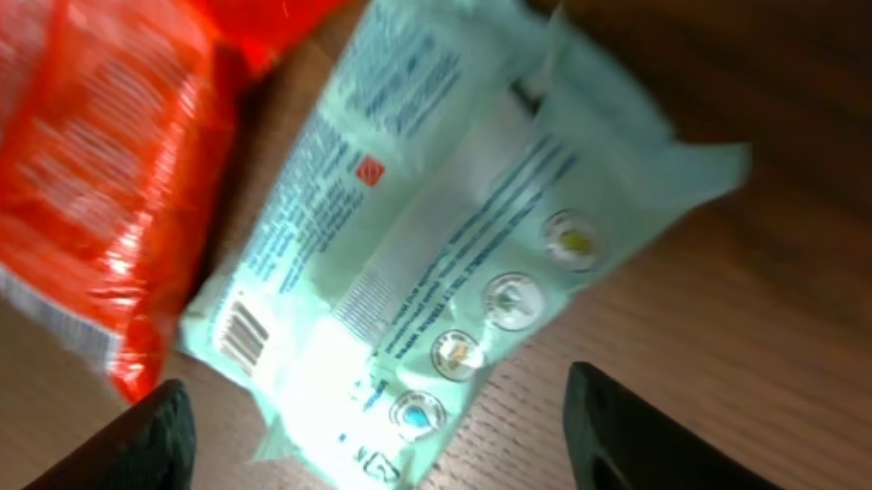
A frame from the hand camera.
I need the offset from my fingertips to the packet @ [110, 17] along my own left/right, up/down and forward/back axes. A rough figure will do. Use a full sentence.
Expressed in the hand's own frame, the displacement to the packet @ [110, 17] is 6 cm to the left, 6 cm up and 6 cm forward.
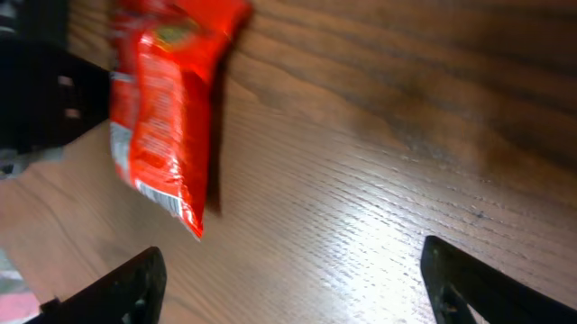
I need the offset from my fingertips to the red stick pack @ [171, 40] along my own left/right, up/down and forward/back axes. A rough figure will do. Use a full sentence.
Expressed in the hand's own frame, the displacement to the red stick pack @ [171, 40] is 7 cm to the left, 6 cm up and 11 cm forward.
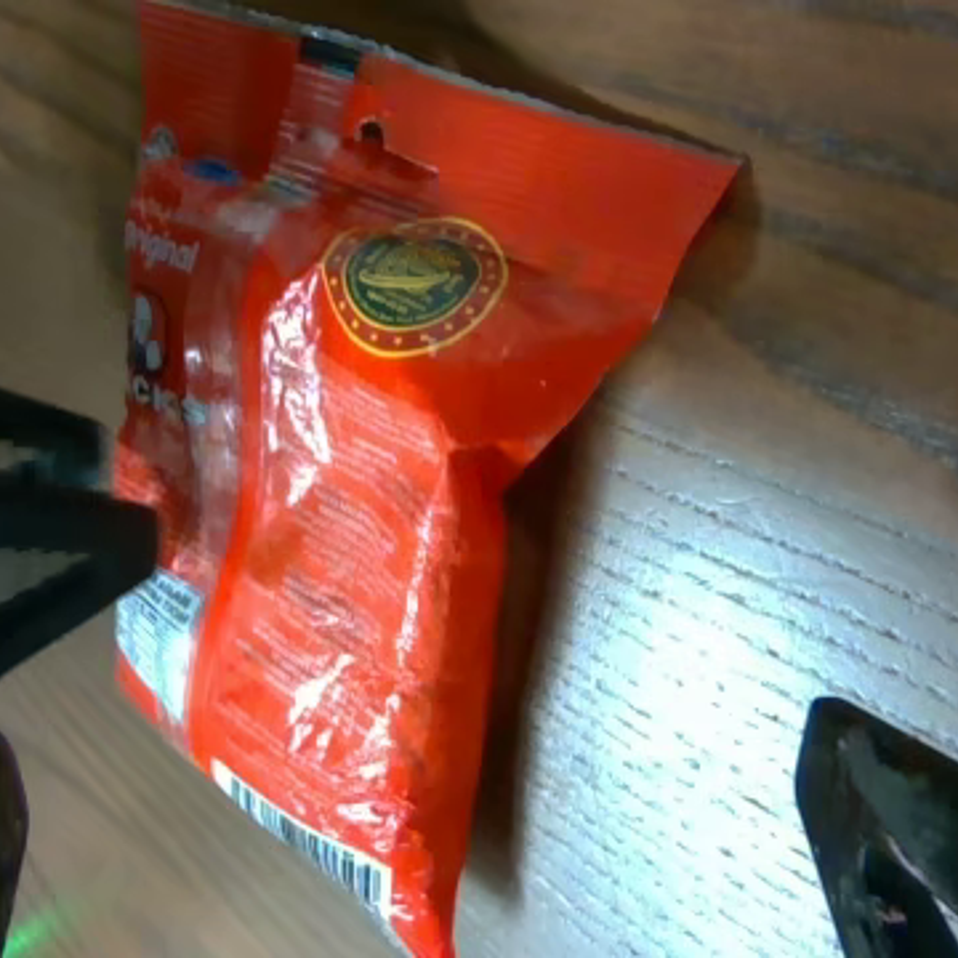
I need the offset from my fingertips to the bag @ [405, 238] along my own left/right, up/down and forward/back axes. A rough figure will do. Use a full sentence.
Expressed in the hand's own frame, the displacement to the bag @ [405, 238] is 0 cm to the right, 5 cm up and 7 cm forward.
